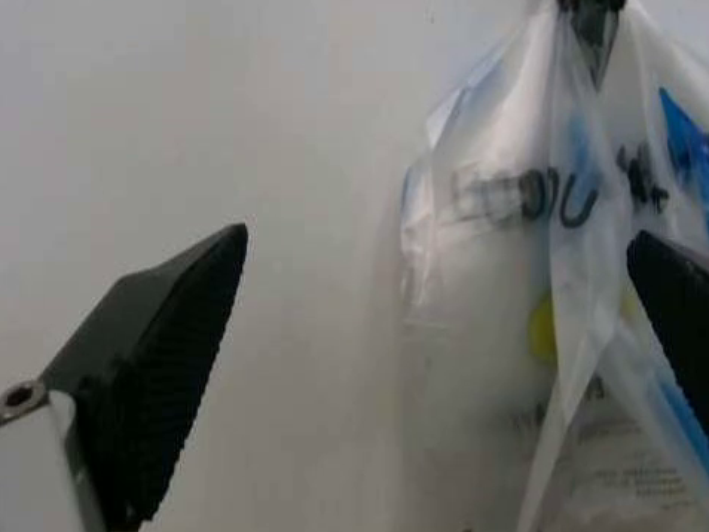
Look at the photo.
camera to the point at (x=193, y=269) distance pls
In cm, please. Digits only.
10.3
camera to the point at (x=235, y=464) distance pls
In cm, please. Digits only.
42.1
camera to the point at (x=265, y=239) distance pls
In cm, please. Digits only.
39.3
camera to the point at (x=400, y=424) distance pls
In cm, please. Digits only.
44.0
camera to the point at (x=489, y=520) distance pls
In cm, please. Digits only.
39.3
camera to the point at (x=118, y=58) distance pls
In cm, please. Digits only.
35.4
